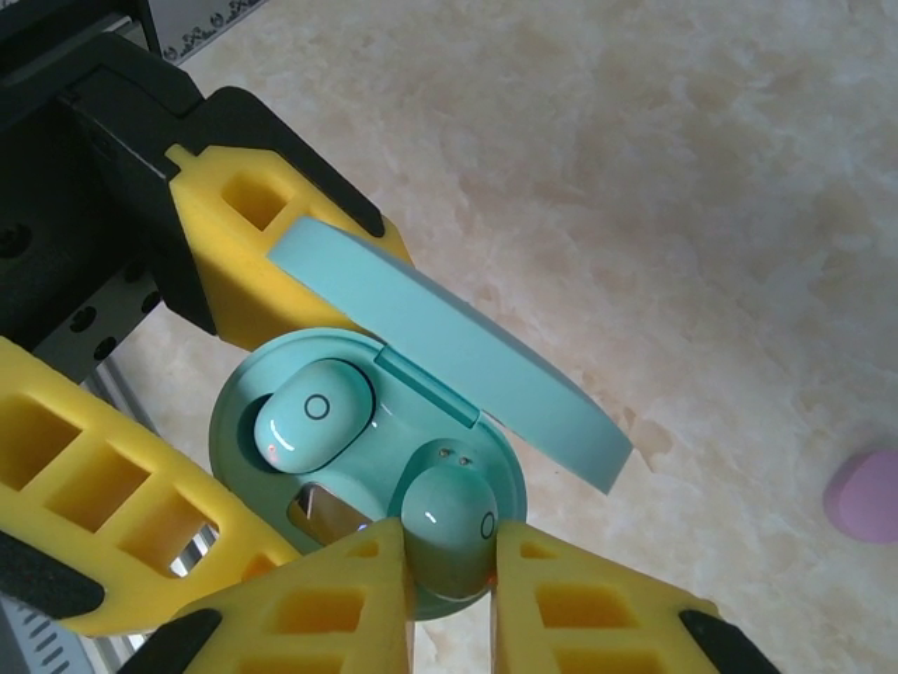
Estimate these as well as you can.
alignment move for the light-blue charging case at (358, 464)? 16 millimeters to the left / 12 millimeters up
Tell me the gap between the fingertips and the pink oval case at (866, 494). 343 millimeters
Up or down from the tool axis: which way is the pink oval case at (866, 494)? down
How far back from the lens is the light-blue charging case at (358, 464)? 96 millimeters
